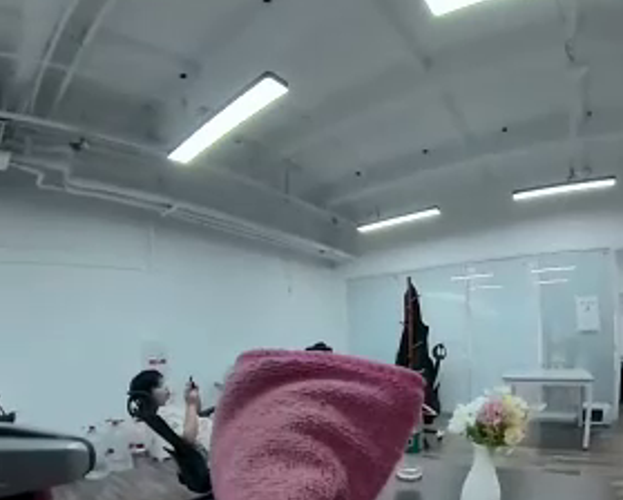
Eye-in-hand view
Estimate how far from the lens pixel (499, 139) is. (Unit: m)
4.03

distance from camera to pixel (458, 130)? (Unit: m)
4.00

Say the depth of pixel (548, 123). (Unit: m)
3.64

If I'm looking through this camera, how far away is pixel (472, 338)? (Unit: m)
4.62

